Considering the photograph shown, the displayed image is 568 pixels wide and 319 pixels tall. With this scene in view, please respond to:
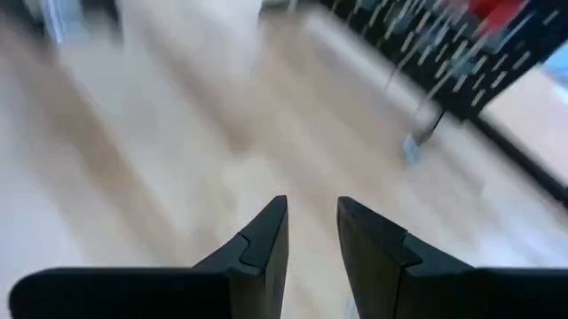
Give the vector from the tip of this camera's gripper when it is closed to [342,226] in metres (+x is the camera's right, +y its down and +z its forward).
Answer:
(0.008, 0.004, -0.012)

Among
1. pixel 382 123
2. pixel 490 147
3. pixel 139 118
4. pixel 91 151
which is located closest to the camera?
pixel 91 151

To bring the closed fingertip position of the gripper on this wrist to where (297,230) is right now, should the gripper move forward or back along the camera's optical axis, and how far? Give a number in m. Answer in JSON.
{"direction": "forward", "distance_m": 0.094}

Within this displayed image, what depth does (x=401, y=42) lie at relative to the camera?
13.38 inches

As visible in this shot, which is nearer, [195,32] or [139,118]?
[139,118]

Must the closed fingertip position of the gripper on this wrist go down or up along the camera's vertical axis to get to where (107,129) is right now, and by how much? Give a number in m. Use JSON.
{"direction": "up", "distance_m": 0.039}

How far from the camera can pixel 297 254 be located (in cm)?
19.2

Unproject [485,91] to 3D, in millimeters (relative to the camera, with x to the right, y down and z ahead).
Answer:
(217, -75, 313)

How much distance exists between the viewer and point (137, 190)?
6.93 inches

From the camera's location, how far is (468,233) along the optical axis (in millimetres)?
272

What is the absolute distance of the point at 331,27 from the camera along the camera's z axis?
43.1 cm

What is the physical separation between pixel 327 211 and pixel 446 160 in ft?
0.636

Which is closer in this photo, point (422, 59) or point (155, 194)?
point (155, 194)

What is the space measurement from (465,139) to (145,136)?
0.386 m

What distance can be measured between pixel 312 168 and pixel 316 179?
0.42 inches

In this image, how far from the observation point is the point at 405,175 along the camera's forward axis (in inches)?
11.34

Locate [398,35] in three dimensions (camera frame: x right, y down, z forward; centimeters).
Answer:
(13.1, -14.8, 33.8)

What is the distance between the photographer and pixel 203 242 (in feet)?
0.569

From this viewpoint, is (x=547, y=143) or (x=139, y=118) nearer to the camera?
(x=139, y=118)

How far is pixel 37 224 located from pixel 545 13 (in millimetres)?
413

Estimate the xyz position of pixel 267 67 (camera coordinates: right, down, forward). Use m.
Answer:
(-0.022, -0.099, 0.307)

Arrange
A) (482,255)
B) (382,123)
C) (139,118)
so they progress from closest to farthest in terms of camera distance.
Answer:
(139,118)
(482,255)
(382,123)

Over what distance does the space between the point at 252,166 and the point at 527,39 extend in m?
0.287

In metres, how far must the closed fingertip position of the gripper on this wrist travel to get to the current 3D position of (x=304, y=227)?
0.102

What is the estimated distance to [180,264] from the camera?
16.1cm

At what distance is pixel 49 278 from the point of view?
0.113ft

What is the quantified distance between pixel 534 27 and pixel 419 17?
104mm
